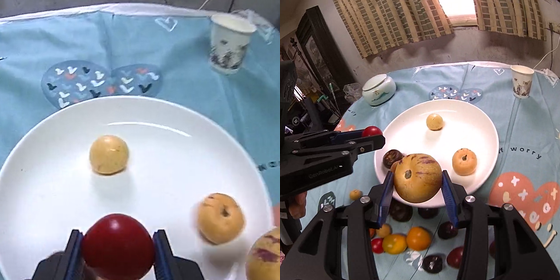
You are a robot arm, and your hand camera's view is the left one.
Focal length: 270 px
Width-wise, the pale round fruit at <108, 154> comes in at four centimetres.
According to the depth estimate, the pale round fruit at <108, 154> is twenty-five centimetres from the camera.
